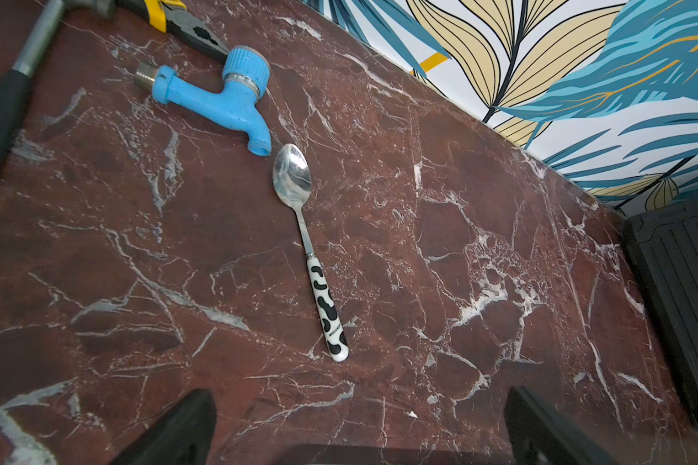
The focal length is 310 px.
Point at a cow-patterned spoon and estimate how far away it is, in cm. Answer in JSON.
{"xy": [302, 218], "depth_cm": 28.2}
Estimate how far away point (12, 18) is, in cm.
22.2
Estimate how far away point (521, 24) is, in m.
0.414
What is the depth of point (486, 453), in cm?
29.9
